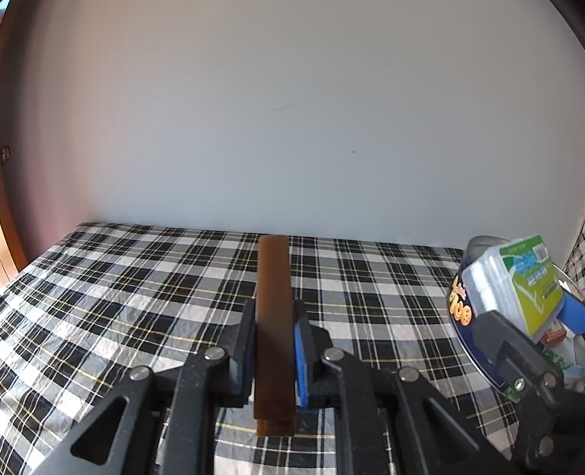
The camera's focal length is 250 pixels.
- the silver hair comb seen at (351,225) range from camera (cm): not in view
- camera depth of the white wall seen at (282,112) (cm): 31.1
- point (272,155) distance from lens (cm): 33.8
